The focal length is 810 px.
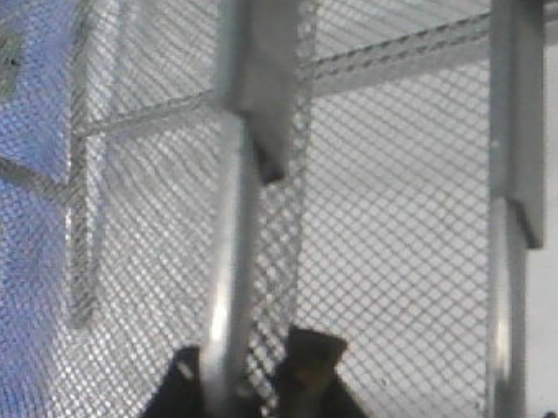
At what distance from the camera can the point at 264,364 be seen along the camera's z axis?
10.4 cm

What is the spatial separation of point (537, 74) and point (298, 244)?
0.190ft

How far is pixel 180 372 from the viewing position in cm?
10.3

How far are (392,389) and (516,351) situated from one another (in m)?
0.10

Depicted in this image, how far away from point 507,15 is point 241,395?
88 millimetres

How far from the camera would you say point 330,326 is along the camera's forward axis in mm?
263

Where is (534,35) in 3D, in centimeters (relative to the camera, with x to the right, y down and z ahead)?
(4.6, -3.1, 14.9)

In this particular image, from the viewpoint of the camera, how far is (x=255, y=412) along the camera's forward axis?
97mm

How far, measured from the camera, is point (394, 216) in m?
0.25

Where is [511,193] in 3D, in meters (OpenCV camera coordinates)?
(0.040, -0.003, 0.143)

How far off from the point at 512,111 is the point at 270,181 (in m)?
0.06

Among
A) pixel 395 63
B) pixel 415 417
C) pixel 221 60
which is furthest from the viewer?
pixel 395 63

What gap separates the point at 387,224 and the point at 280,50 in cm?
15.2

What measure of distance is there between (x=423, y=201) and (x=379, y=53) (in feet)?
0.18

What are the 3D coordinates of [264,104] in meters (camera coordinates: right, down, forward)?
(-0.002, -0.014, 0.104)

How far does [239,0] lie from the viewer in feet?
0.34

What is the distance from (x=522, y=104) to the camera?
14.6 cm

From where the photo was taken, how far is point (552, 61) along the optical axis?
224 mm

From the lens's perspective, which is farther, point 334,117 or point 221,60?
point 334,117

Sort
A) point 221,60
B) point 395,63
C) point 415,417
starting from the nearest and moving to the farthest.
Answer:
point 221,60 → point 415,417 → point 395,63

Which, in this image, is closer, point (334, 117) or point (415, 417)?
point (415, 417)

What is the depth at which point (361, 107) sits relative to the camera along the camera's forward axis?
10.56 inches
